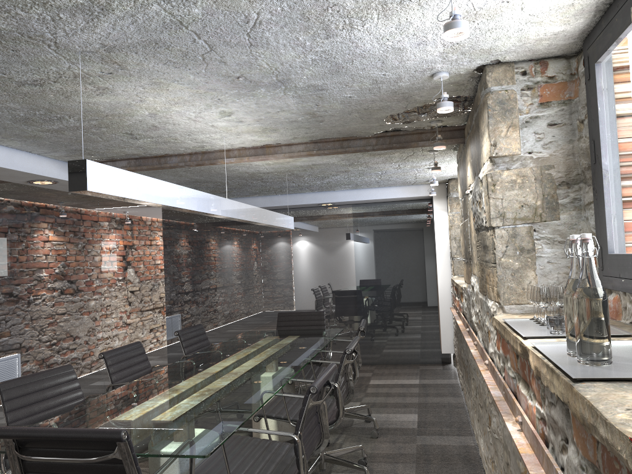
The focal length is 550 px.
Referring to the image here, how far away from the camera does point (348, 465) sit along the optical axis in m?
3.19

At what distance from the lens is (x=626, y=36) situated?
1790 mm

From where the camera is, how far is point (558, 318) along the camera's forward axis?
1663 mm

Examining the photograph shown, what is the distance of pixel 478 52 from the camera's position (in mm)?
2227

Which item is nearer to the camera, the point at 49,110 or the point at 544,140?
the point at 544,140

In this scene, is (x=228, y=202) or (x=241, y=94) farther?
(x=228, y=202)

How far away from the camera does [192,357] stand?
377 centimetres

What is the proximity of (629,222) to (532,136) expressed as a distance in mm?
611

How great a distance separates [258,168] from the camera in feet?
15.5

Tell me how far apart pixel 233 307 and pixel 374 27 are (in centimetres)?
567

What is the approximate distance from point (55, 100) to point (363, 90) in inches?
57.5

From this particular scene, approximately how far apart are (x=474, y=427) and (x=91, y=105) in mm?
3213

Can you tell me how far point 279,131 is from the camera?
11.2 feet

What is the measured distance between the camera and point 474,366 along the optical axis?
3652 mm

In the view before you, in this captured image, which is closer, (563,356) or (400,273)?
(563,356)

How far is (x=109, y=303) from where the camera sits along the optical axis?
608 cm

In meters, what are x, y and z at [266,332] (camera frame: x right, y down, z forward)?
(-0.44, 0.85, 4.87)

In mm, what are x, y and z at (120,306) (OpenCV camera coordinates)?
(-2246, 798, 6294)

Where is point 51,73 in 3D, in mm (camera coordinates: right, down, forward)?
(-1073, -665, 2221)

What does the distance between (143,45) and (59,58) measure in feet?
1.18

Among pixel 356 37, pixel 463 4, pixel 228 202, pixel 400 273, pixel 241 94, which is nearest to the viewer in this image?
pixel 463 4

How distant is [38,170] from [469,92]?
286cm

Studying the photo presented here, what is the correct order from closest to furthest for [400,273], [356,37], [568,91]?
[356,37], [568,91], [400,273]
